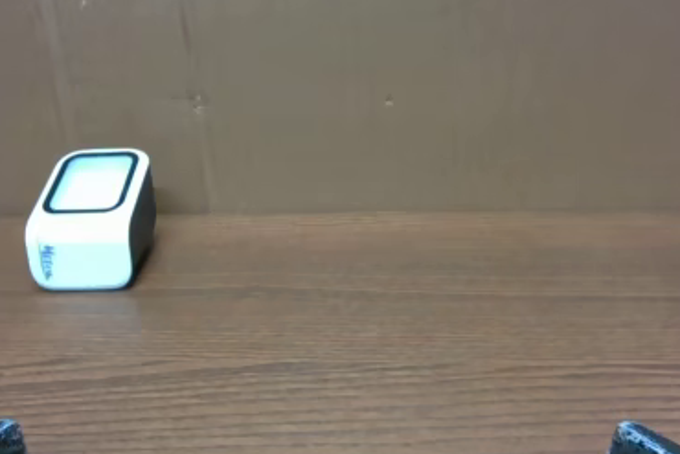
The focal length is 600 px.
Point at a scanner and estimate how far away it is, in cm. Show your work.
Position in the image: (92, 223)
Edge pixels: (28, 219), (155, 219)
Size in pixels = 155 − 28 = 127 px
Actual size ≈ 10.9 cm
Distance from the camera = focal length × actual size ÷ size in pixels = 600 × 10.9 ÷ 127 = 51.5 cm
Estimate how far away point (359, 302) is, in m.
0.483
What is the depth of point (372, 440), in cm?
34.6
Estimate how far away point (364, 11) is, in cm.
56.5
